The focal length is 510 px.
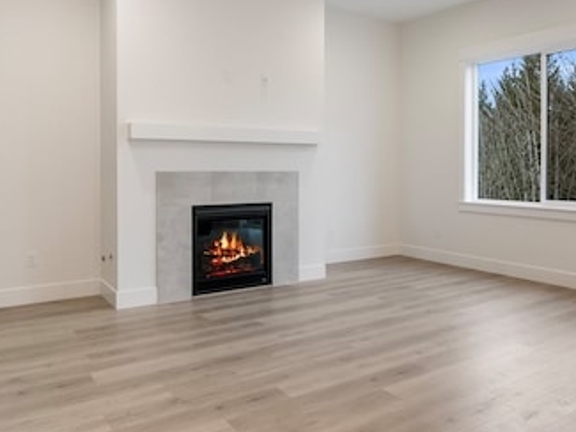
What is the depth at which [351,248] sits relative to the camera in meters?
6.16

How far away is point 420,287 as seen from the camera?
15.4ft

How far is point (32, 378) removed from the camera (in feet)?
9.79

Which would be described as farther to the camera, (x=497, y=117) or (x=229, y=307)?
(x=497, y=117)

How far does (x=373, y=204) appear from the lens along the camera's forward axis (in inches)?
247

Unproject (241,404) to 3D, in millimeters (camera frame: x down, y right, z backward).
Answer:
(879, -198, -2548)

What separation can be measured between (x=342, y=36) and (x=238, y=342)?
3955mm

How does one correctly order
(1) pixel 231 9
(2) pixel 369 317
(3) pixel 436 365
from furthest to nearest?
(1) pixel 231 9
(2) pixel 369 317
(3) pixel 436 365

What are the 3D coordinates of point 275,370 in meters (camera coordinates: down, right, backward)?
(0.84, -0.05, -2.93)

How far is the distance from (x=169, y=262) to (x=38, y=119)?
1595 millimetres

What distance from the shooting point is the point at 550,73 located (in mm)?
4777

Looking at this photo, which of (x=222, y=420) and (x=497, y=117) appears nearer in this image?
(x=222, y=420)

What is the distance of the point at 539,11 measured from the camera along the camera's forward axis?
4.61 metres

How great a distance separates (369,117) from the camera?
6.14 metres

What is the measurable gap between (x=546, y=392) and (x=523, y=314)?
1.38 metres

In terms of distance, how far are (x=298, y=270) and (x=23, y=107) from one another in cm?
275

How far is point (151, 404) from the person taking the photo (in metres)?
2.60

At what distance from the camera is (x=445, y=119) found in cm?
575

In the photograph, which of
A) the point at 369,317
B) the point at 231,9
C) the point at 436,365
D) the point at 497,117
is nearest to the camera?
the point at 436,365

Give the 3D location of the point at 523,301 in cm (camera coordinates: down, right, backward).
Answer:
(71, 197, -412)

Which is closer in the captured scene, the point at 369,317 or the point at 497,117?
the point at 369,317

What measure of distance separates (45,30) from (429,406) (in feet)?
13.5

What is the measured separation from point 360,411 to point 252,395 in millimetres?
548
